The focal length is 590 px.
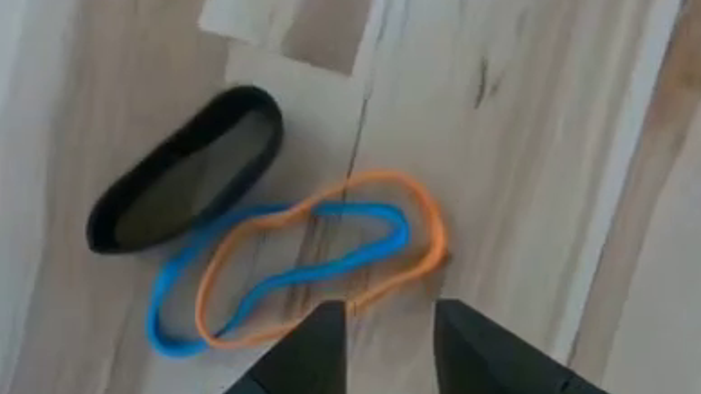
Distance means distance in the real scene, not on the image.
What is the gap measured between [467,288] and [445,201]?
2.7 cm

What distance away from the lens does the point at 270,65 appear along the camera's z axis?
0.540 ft

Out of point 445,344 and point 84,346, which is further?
point 84,346

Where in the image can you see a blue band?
(174, 309)

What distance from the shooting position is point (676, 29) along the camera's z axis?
178 millimetres

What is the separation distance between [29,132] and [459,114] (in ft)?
0.392

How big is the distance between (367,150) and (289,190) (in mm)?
25

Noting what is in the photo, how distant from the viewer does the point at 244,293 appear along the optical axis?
0.541ft

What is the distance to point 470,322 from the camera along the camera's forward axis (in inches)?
3.67

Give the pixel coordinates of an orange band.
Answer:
[438,237]

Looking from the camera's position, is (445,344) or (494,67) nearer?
(445,344)

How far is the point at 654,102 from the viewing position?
0.178 m

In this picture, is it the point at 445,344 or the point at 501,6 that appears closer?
the point at 445,344

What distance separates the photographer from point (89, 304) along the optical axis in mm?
160

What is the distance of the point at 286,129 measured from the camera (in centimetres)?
16.6

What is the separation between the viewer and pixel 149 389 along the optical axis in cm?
16.3

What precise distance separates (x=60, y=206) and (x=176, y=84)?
46 millimetres

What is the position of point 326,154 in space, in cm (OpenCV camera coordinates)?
(-0.7, -1.2, 16.7)

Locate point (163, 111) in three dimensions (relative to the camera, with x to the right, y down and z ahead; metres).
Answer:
(-0.051, -0.023, 0.162)
